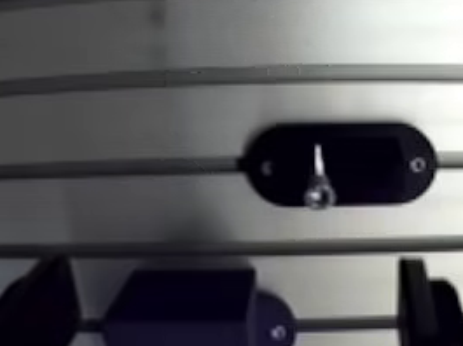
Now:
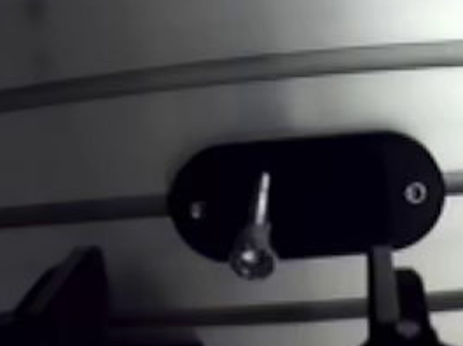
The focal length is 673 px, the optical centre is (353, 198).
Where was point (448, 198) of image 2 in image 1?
[438, 170]
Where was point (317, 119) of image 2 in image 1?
[353, 111]
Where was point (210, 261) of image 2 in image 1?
[273, 205]
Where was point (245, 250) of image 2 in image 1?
[314, 189]
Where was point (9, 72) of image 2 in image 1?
[129, 60]
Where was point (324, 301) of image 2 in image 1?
[347, 238]
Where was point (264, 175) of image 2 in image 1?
[317, 145]
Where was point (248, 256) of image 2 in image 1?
[315, 194]
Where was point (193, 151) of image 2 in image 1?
[265, 127]
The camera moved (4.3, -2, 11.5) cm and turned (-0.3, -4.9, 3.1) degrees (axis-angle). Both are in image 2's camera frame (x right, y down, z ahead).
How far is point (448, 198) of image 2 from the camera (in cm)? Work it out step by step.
Match in image 1: (438, 170)
Lens distortion: small
With the camera's turn undone = (438, 170) rotated by (0.3, 4.9, -3.1) degrees = (495, 160)
Parallax in x = 495 - 448 = 47 px
Pixels from centre = 495 - 353 = 142 px
Depth = (focal length × move right - pixels from centre × move ahead) / parallax = (673 × 4.3 - 142 × 11.5) / 47 = (2893.9 - 1633) / 47 = 1260.9 / 47 = 26.8 cm
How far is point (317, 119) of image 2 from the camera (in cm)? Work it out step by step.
Match in image 1: (353, 111)
Lens distortion: small
With the camera's turn undone = (353, 111) rotated by (0.3, 4.9, -3.1) degrees = (406, 106)
Parallax in x = 406 - 317 = 89 px
Pixels from centre = 406 - 353 = 53 px
Depth = (focal length × move right - pixels from centre × move ahead) / parallax = (673 × 4.3 - 53 × 11.5) / 89 = (2893.9 - 609.5) / 89 = 2284.4 / 89 = 25.7 cm
